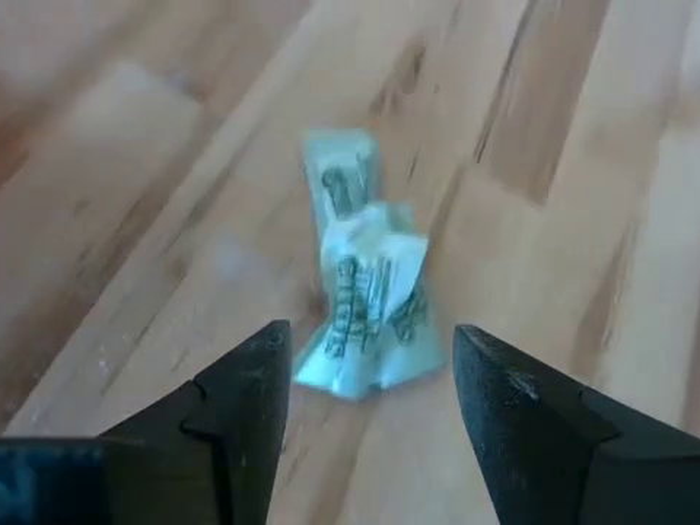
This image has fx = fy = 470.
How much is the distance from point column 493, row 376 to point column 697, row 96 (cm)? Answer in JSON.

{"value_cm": 28.9}

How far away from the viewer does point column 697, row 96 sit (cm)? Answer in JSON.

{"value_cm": 28.1}

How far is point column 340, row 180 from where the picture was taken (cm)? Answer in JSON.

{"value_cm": 18.0}

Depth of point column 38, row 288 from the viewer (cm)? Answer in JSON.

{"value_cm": 14.1}

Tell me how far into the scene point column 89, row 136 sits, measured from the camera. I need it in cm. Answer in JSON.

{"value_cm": 16.0}

